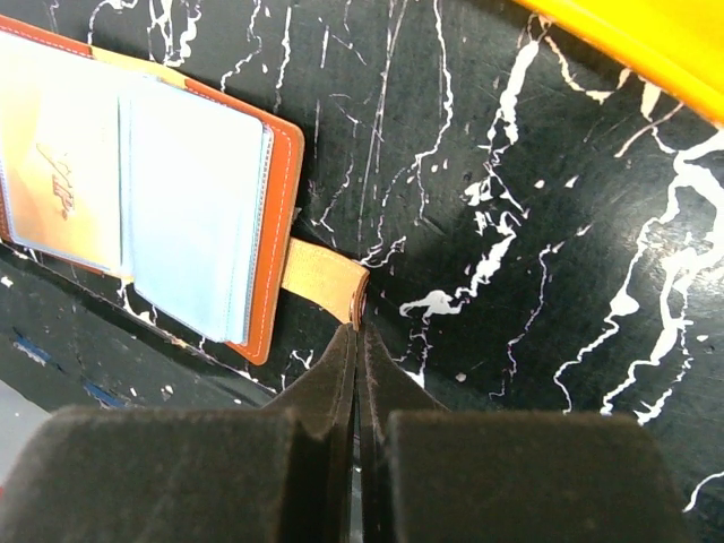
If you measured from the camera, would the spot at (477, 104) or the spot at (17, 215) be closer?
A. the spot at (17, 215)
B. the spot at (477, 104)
B.

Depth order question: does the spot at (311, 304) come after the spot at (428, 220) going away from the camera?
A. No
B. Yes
B.

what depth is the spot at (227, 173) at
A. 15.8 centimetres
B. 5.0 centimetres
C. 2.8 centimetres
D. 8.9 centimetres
A.

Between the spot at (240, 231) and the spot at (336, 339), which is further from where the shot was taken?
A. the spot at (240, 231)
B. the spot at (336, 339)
A.

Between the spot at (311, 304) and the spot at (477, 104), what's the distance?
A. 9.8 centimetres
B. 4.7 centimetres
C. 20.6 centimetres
A.

